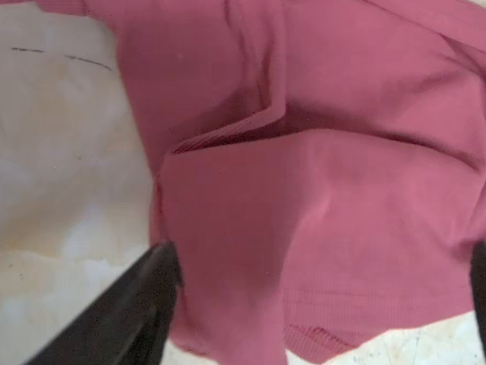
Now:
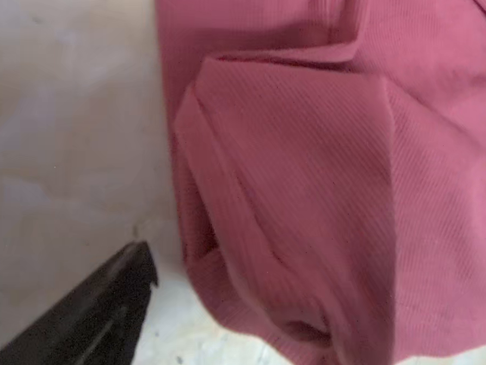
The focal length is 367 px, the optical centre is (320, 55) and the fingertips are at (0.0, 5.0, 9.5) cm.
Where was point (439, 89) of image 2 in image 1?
[382, 104]
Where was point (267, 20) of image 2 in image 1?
[213, 103]
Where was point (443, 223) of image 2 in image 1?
[388, 224]
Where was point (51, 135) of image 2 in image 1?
[104, 228]
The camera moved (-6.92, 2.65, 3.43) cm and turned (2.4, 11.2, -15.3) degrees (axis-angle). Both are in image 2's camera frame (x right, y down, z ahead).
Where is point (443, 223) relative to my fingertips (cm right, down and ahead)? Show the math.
Same point in image 1: (388, 224)
Lens distortion: small
With the camera's turn undone = (388, 224) rotated by (-2.4, -11.2, 15.3) degrees = (267, 245)
Parallax in x = 267 - 443 = -176 px
Pixels from centre = 267 - 320 = -53 px
Depth = (focal length * move right - pixels from centre * move ahead) / parallax = (367 * (-6.92) - (-53) * 3.43) / (-176) = (-2539.64 - (-181.79)) / (-176) = -2357.85 / (-176) = 13.4 cm
Right of the camera: about 4.5 cm
Down from the camera: about 5.8 cm
Offset = (right, down, depth) - fingertips = (4.5, 5.8, 13.4) - (0.0, 5.0, 9.5) = (4.5, 0.8, 3.9) cm
Would the fingertips close on that exact spot? no
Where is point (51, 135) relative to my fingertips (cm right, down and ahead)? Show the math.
Same point in image 1: (104, 228)
Lens distortion: small
With the camera's turn undone = (104, 228) rotated by (-2.4, -11.2, 15.3) degrees = (-63, 192)
Parallax in x = -63 - 51 = -114 px
Pixels from centre = -63 - 320 = -383 px
Depth = (focal length * move right - pixels from centre * move ahead) / parallax = (367 * (-6.92) - (-383) * 3.43) / (-114) = (-2539.64 - (-1313.69)) / (-114) = -1225.95 / (-114) = 10.8 cm
Right of the camera: about -7.9 cm
Down from the camera: about 2.2 cm
Offset = (right, down, depth) - fingertips = (-7.9, 2.2, 10.8) - (0.0, 5.0, 9.5) = (-7.9, -2.8, 1.3) cm
Would the fingertips close on that exact spot? no
